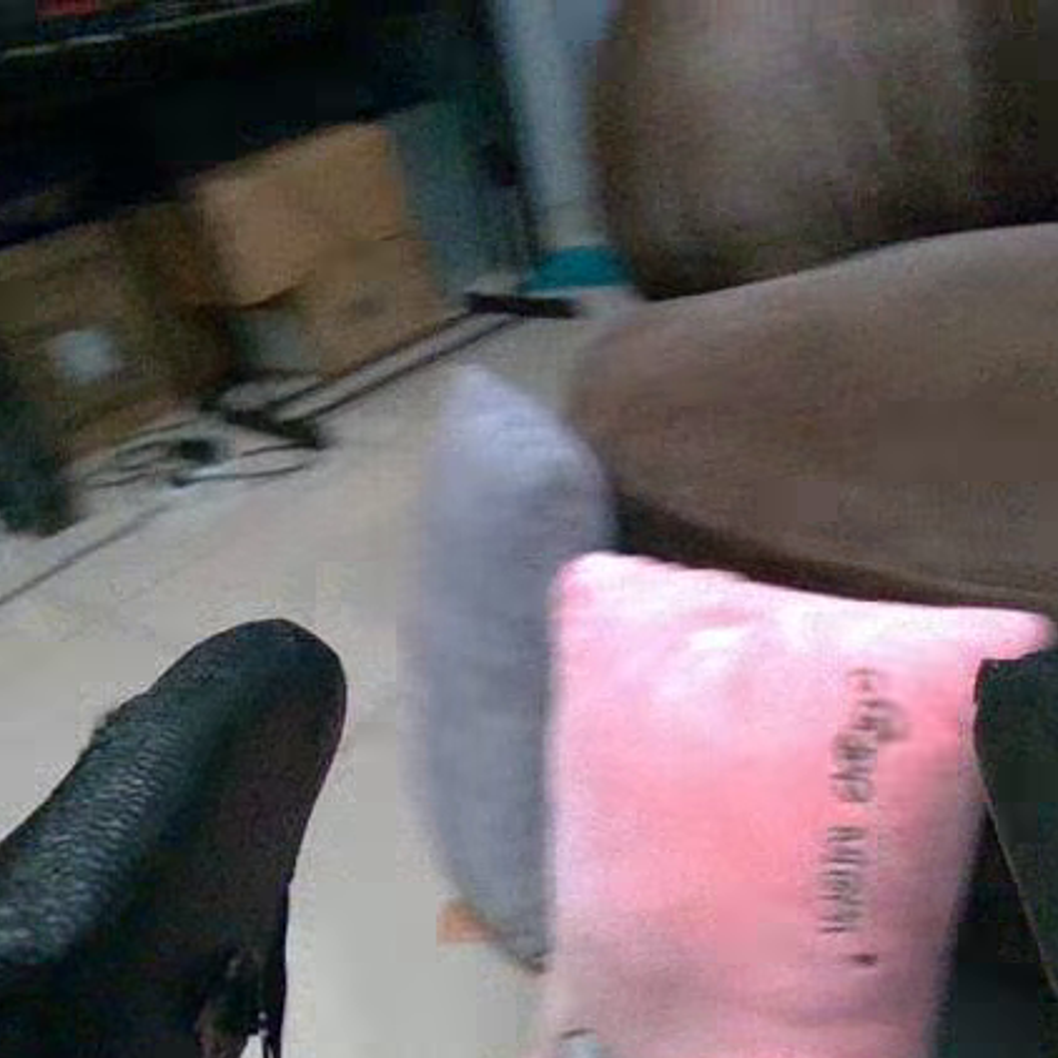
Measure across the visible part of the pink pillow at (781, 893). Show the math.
Real span ~ 22.0 cm
Endpoints: (551, 861), (953, 918)
Span in pixels = sqrt((953 - 551)**2 + (918 - 861)**2) = 406 px
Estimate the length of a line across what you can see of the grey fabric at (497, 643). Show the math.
Real span ~ 36.5 cm
Endpoints: (458, 886), (537, 401)
Span in pixels = sqrt((537 - 458)**2 + (886 - 401)**2) = 491 px
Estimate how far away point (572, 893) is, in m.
0.581
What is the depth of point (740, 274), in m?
0.854
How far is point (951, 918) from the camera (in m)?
0.497
